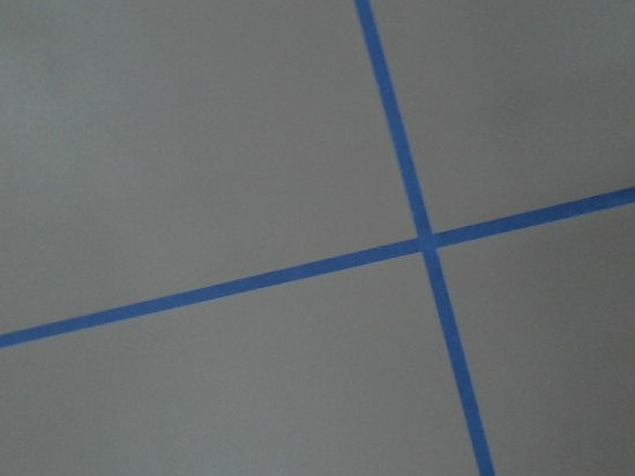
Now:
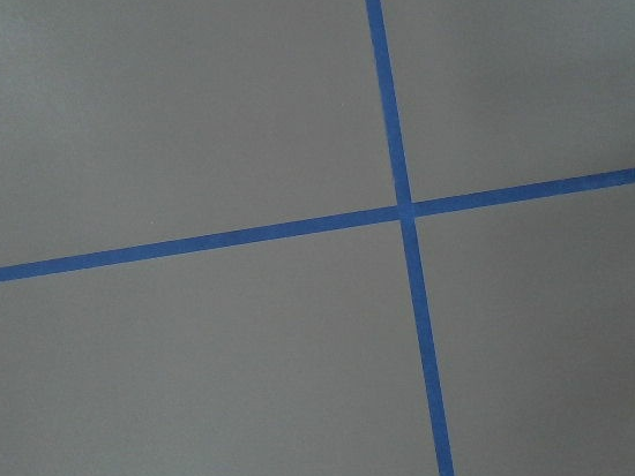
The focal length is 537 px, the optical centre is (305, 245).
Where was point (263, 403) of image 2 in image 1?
[303, 439]
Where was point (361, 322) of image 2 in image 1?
[392, 355]
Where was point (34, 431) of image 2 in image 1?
[94, 473]
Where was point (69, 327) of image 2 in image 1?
[117, 375]
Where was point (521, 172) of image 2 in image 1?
[544, 193]
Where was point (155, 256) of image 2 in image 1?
[189, 303]
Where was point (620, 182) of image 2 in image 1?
out of view
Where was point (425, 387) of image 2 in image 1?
[461, 417]
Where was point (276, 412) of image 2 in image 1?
[316, 446]
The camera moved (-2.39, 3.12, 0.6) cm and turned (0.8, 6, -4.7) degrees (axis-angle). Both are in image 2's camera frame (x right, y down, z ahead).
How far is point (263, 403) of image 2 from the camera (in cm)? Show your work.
In image 1: (303, 439)
Lens distortion: small
Corrected for the turn = (303, 439) rotated by (-0.8, -6, 4.7) degrees = (230, 446)
Shift in y = 446 - 403 = 43 px
Pixels from centre = 446 - 245 = 201 px
Depth = (focal length × move down - pixels from centre × move ahead) / shift = (537 × 3.12 - 201 × 0.6) / 43 = (1675.44 - 120.6) / 43 = 1554.84 / 43 = 36.2 cm
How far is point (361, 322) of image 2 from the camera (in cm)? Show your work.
In image 1: (392, 355)
Lens distortion: small
Corrected for the turn = (392, 355) rotated by (-0.8, -6, 4.7) degrees = (326, 366)
Shift in y = 366 - 322 = 44 px
Pixels from centre = 366 - 245 = 121 px
Depth = (focal length × move down - pixels from centre × move ahead) / shift = (537 × 3.12 - 121 × 0.6) / 44 = (1675.44 - 72.6) / 44 = 1602.84 / 44 = 36.4 cm
